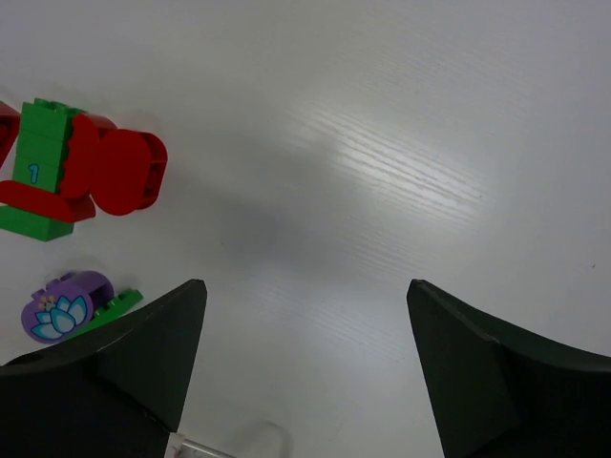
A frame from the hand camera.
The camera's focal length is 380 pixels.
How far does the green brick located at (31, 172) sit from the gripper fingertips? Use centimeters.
Approximately 24.1 centimeters
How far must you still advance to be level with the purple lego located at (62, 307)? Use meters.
Approximately 0.067 meters
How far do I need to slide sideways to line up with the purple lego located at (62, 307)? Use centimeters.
Left 19.2 centimeters
